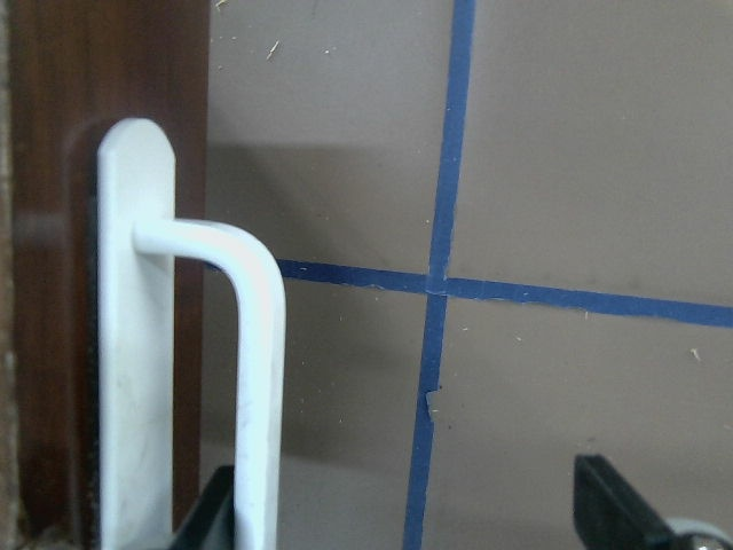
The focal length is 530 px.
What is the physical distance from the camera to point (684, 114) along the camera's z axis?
238mm

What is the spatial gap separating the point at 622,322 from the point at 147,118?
0.727 ft

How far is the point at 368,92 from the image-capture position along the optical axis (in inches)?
10.20

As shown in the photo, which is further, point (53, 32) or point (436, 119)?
point (436, 119)

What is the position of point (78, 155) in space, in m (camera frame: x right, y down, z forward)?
(-0.061, -0.026, 0.111)

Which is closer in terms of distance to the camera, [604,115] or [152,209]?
[152,209]

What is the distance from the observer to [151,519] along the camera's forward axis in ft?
0.443

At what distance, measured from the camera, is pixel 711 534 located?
25.6 centimetres

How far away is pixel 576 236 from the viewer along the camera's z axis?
25.1 cm

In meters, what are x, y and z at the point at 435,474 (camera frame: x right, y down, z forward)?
(0.035, 0.102, 0.275)

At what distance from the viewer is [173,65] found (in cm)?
13.8

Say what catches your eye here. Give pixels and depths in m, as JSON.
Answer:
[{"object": "white plastic bar handle", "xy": [258, 379], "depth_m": 0.122}]

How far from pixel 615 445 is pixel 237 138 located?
0.243 metres

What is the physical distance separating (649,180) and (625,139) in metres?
0.022

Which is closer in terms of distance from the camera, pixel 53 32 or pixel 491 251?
pixel 53 32

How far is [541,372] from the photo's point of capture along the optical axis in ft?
0.856

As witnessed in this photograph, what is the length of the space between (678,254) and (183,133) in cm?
22.0

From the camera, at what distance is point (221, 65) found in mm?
270
